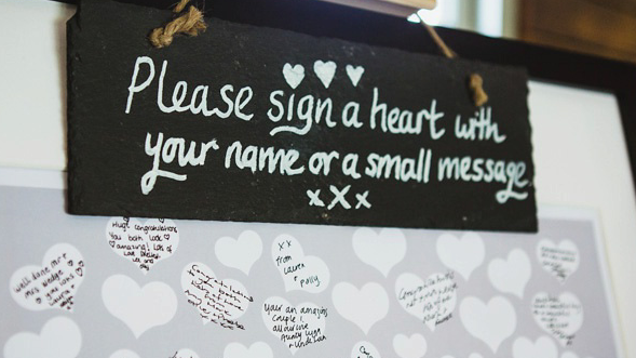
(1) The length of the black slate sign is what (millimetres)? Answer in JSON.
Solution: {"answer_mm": 240}
